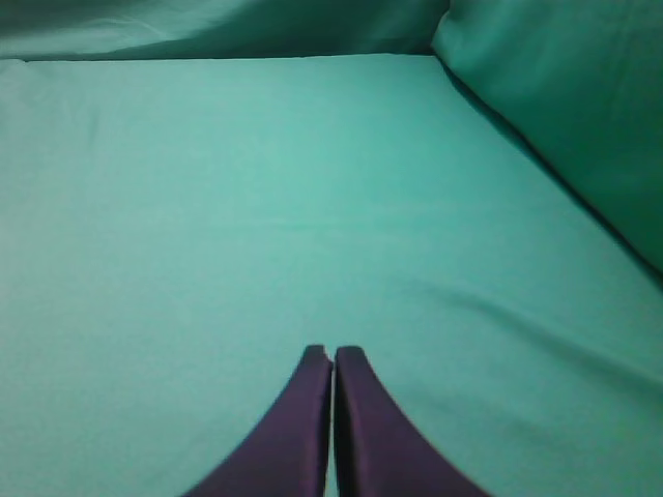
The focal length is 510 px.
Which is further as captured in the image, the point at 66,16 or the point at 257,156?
the point at 66,16

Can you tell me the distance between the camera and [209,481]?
6.7 centimetres

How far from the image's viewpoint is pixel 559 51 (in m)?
0.410

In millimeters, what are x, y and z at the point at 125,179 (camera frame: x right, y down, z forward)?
(-165, -40, 406)

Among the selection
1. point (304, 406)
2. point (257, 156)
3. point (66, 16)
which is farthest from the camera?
point (66, 16)

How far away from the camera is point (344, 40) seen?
0.675m

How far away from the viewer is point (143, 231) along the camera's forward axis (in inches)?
13.77

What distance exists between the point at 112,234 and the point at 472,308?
24.1 cm

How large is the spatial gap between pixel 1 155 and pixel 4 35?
12.63 inches

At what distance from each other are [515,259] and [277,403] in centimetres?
28.6

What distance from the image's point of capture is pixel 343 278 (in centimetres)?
31.8

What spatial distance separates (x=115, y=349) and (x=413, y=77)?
45.8 centimetres

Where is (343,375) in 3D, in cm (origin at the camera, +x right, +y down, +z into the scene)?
(0.2, 2.8, 9.9)

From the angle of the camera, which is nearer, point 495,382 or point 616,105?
point 495,382

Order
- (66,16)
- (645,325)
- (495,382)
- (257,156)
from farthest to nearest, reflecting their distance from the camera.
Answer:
(66,16)
(257,156)
(645,325)
(495,382)

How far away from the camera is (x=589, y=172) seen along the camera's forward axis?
390 mm

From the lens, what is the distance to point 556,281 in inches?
12.85

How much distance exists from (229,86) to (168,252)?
295 millimetres

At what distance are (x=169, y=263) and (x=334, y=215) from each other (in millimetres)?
118

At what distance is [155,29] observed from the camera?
0.654 metres

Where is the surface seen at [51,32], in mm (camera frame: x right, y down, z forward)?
(-363, -254, 659)

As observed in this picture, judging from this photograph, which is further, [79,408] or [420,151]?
[420,151]

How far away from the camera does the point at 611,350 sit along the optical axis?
0.927ft
